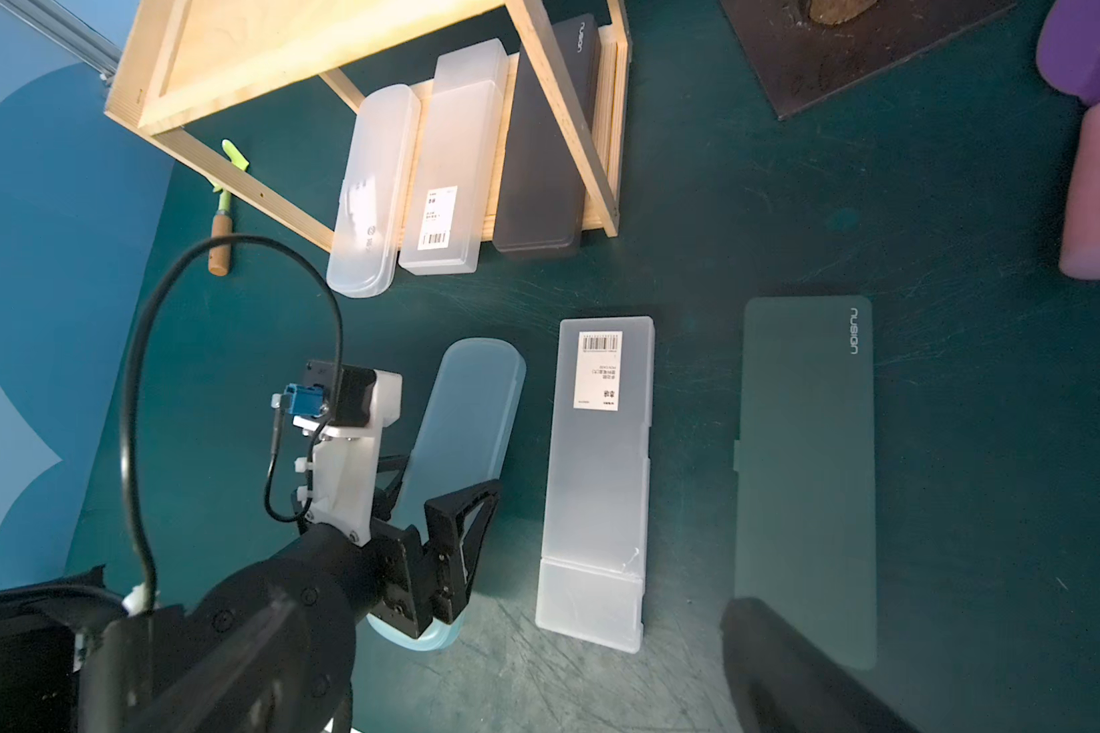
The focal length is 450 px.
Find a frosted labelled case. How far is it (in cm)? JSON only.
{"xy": [599, 460], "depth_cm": 32.4}
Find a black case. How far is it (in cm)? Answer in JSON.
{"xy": [540, 188], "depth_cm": 36.9}
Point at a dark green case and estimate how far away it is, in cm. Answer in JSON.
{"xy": [804, 446], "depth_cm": 27.5}
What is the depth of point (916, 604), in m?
0.252
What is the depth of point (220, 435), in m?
0.545
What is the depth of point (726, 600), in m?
0.292
